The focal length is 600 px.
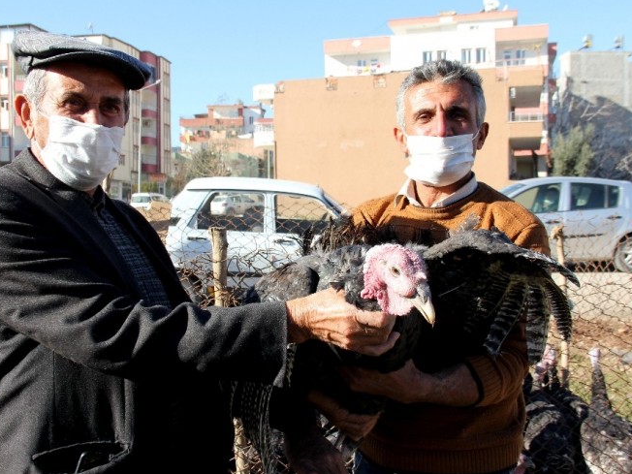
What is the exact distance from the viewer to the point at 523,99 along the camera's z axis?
32575 millimetres

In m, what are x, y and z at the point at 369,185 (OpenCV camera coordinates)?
(2.48, -2.37, 27.74)

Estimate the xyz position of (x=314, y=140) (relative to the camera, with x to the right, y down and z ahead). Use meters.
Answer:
(-0.07, -4.68, 28.99)

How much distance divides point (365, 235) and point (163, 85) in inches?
2230

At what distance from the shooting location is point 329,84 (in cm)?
2880

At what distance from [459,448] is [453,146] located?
42.9 inches

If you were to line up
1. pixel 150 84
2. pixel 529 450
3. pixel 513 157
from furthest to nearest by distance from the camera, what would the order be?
pixel 513 157 > pixel 529 450 > pixel 150 84

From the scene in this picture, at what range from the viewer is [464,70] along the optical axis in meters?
2.29

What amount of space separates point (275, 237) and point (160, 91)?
51.7 m

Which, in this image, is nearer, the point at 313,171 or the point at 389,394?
the point at 389,394

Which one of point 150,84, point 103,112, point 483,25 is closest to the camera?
point 103,112

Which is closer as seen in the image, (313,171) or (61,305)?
(61,305)

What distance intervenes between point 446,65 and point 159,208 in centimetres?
824

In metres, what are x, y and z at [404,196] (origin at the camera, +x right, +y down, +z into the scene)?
(0.35, -0.16, 2.41)

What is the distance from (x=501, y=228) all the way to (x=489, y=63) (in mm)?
38077

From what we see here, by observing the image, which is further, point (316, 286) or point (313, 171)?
point (313, 171)

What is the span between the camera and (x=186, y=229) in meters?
6.57

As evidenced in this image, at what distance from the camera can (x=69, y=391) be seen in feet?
5.06

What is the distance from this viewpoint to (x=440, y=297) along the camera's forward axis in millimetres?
2030

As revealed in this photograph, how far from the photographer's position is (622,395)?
515 centimetres

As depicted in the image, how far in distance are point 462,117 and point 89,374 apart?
1626 mm

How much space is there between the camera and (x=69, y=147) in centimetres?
180

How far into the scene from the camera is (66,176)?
1.81 metres
